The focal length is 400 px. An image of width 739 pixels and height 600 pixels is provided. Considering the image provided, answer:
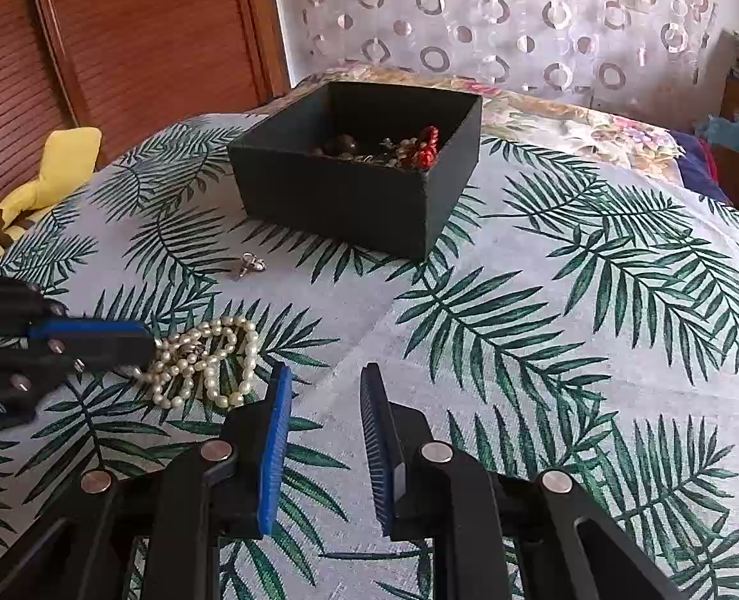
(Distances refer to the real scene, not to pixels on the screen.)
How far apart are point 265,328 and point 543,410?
136 mm

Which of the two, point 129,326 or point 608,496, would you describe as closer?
point 608,496

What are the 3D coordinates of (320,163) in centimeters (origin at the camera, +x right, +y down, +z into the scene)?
(-2.4, -7.0, 19.4)

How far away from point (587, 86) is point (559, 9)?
41.1 centimetres

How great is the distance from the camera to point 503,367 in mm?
167

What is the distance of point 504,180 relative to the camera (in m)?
0.270

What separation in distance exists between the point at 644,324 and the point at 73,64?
106.5 cm

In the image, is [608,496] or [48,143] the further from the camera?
[48,143]

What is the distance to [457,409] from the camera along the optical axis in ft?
0.511

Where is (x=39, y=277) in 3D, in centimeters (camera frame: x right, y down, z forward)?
(-26.4, -1.5, 23.8)

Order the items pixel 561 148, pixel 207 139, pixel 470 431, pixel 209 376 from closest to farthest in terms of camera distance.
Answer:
pixel 470 431 → pixel 209 376 → pixel 207 139 → pixel 561 148

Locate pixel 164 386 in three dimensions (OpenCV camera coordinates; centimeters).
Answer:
(-9.6, 4.2, 16.7)

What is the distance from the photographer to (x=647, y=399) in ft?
0.476

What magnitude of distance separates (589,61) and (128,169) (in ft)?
6.607

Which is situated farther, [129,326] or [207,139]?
[207,139]

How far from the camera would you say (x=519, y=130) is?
98.5 centimetres

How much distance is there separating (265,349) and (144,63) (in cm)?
103.2

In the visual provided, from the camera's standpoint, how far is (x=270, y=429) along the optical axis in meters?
0.087

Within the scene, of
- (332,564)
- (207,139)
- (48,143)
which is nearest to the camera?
(332,564)

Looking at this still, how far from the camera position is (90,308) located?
0.686 ft

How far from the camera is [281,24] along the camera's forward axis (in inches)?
74.42

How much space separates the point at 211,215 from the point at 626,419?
0.283 m

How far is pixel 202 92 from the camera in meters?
1.010
